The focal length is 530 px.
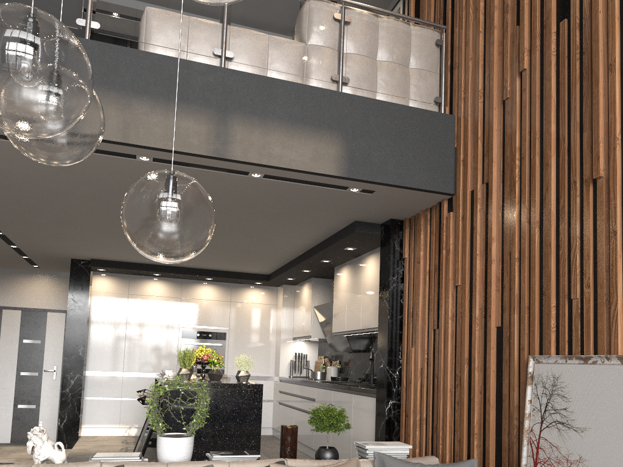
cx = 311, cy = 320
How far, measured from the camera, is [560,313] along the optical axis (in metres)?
2.87

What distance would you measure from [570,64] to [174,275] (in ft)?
19.2

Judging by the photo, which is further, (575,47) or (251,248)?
(251,248)

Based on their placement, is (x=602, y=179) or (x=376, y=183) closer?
(x=602, y=179)

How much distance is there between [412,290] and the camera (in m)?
4.47

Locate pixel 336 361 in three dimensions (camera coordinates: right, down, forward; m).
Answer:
(0.33, 0.56, 7.22)

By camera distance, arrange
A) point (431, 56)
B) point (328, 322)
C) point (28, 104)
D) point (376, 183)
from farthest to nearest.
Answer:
point (328, 322)
point (431, 56)
point (376, 183)
point (28, 104)

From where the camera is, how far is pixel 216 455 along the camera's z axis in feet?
10.3

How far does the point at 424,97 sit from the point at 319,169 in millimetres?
1098

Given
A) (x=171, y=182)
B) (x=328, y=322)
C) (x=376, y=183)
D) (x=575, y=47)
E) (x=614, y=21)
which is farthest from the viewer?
(x=328, y=322)

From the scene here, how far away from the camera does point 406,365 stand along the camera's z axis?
450cm

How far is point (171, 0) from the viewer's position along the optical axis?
11.3 feet

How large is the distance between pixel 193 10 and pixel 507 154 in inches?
88.2

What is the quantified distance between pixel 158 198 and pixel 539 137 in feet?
8.67

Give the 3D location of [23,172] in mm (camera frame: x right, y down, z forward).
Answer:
(-2071, -1059, 3829)

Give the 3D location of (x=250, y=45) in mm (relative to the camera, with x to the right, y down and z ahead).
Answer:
(-408, -1851, 3593)

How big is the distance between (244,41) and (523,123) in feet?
6.24

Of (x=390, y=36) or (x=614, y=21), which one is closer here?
(x=614, y=21)

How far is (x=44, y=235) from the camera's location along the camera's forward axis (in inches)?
228

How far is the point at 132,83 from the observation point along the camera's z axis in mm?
3257

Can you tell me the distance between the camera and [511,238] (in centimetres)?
327

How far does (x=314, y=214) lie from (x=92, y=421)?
4.76 metres

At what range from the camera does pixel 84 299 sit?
23.5 ft
